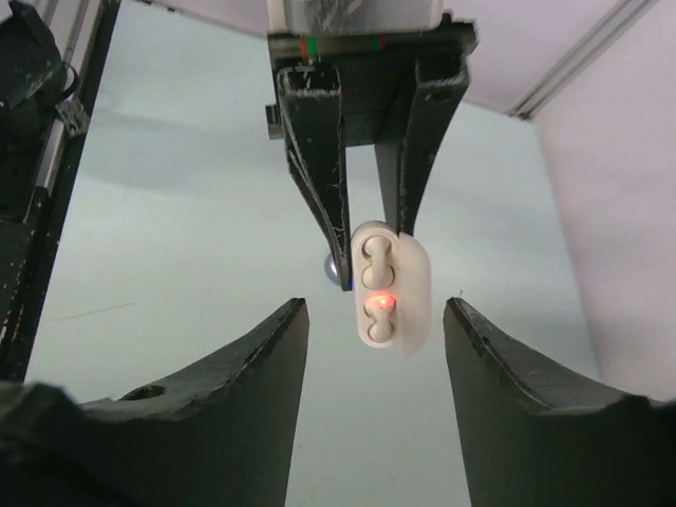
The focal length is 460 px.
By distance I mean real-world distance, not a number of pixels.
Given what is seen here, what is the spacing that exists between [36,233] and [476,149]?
2.032 ft

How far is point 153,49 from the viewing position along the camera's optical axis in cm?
59.8

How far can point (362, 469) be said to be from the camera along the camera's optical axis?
47.1 cm

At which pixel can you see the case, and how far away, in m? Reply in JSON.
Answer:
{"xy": [378, 317], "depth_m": 0.218}

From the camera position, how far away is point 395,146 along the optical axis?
204 mm

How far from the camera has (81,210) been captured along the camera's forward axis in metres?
0.48

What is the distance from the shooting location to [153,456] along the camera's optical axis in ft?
0.18

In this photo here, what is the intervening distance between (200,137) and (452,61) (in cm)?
45.9

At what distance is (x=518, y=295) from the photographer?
2.130 feet

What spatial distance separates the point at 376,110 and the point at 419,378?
0.40m

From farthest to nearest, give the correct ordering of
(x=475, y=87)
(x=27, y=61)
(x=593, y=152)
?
(x=475, y=87) → (x=593, y=152) → (x=27, y=61)

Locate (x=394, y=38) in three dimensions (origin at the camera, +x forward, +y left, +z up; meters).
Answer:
(0.160, -0.020, 0.077)

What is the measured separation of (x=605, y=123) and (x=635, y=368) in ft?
1.27

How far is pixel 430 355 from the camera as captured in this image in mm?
556

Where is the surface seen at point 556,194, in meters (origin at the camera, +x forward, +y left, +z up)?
(0.776, -0.388, 0.105)

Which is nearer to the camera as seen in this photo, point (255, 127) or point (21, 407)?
point (21, 407)

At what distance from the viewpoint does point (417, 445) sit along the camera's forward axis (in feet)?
1.65
